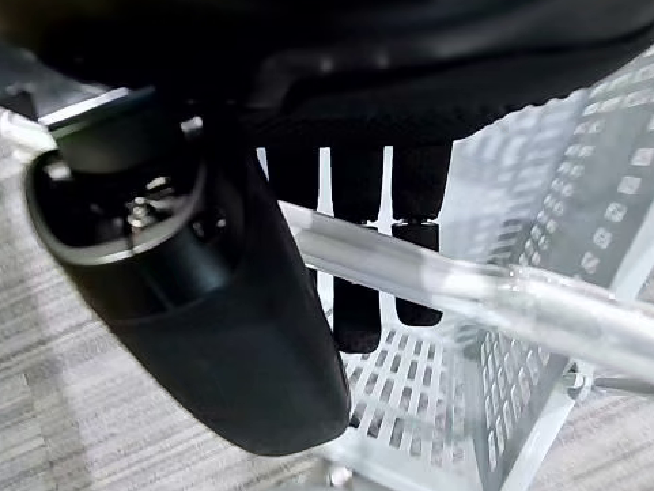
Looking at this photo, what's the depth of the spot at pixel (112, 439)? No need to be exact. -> 60 cm.
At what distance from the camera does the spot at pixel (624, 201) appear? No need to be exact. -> 21 cm.
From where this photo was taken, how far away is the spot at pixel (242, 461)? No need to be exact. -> 58 cm.
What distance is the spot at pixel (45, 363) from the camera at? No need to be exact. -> 64 cm.
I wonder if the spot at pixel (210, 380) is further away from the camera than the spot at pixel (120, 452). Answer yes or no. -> No.
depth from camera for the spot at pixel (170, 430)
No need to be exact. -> 60 cm.
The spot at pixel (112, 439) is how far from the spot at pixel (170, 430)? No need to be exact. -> 9 cm.
